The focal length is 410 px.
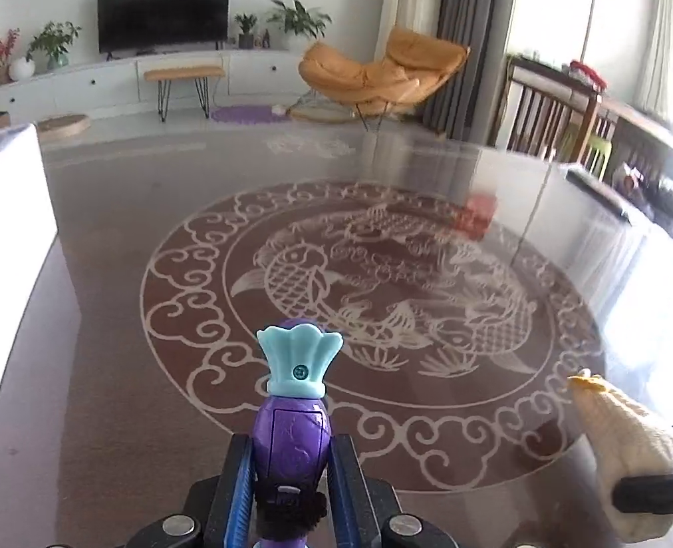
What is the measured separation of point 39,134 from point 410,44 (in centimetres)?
225.8

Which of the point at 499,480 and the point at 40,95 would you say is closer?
the point at 499,480

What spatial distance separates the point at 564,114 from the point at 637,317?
223.6 cm

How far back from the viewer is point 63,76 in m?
2.03

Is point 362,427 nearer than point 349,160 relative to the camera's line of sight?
Yes

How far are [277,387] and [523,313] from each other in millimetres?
257

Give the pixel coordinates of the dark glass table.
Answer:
(429, 202)

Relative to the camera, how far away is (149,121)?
2.21 meters

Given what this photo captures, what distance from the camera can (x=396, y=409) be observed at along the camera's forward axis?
211 mm

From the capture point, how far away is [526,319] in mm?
300

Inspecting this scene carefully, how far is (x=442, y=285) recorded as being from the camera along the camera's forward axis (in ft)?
1.03

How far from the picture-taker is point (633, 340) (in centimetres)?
31.0

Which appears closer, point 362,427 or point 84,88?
point 362,427

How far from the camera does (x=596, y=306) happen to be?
341mm

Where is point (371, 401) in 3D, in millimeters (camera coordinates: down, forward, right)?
(68, 213, 20)

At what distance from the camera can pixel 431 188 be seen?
475mm

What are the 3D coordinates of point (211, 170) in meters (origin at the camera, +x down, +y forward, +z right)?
(-0.118, 0.430, -0.135)

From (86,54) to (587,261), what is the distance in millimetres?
3004

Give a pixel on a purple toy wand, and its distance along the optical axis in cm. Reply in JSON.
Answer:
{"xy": [293, 435], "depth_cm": 10.0}
